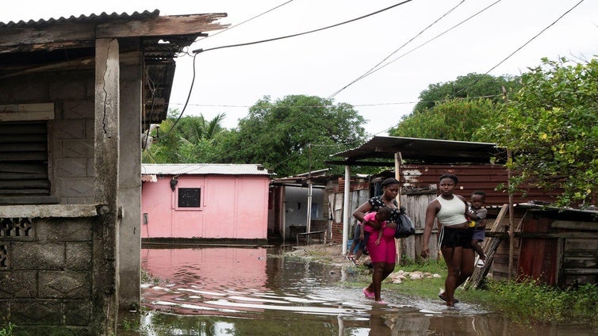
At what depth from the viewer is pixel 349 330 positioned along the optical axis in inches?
264

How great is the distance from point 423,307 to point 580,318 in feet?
6.17

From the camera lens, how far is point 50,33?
641 cm

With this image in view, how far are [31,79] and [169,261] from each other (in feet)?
30.0

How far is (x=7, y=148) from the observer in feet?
28.5

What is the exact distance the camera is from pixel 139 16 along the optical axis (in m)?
6.27

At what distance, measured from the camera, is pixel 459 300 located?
29.9 ft

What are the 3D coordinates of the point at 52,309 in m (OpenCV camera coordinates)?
(-2.27, 1.31, 5.98)

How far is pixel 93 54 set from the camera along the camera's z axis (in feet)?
25.5

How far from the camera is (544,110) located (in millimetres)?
7789

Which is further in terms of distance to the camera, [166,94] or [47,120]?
[166,94]

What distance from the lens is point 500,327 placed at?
7117 mm

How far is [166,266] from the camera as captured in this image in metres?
15.1

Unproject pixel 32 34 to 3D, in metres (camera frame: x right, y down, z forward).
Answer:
(-2.64, -1.32, 6.43)

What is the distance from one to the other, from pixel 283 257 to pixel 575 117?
503 inches

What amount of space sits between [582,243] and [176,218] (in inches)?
788

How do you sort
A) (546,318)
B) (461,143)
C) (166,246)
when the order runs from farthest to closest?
(166,246) > (461,143) > (546,318)

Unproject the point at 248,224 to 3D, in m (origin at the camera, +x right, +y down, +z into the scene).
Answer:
(-2.10, 2.37, 27.08)

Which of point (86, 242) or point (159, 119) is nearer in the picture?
point (86, 242)

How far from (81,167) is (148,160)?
26305mm

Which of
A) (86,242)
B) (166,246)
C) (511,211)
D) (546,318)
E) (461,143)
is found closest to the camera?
(86,242)

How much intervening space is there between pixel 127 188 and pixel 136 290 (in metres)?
1.27

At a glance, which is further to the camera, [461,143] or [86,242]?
[461,143]
